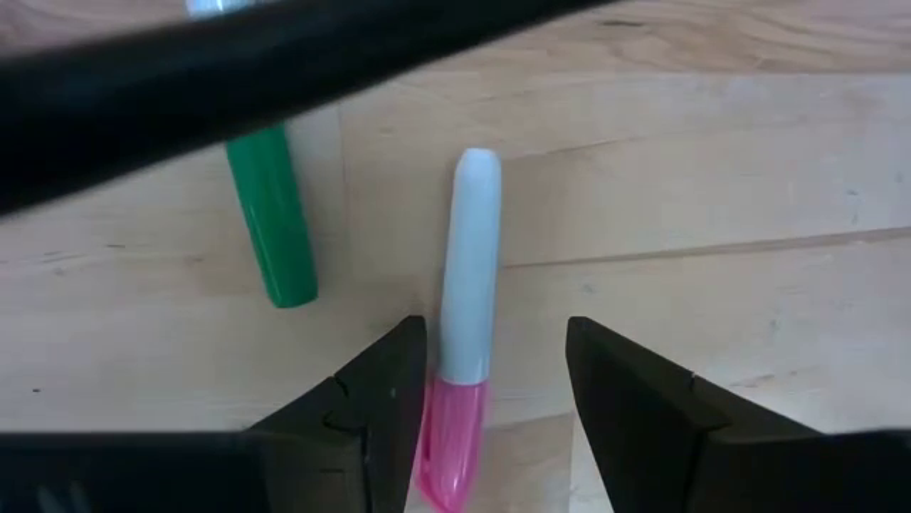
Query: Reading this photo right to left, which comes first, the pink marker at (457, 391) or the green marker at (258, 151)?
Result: The pink marker.
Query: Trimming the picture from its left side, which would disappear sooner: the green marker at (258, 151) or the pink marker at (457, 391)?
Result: The green marker.
